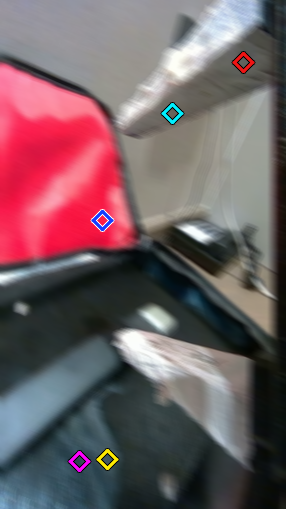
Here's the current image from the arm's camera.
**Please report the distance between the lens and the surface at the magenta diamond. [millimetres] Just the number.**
138

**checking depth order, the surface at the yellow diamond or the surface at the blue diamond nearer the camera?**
surface at the yellow diamond

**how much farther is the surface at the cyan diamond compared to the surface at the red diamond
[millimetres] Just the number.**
29

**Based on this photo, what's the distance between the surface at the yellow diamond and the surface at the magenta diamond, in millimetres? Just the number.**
16

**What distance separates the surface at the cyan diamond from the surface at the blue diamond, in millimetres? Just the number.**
192

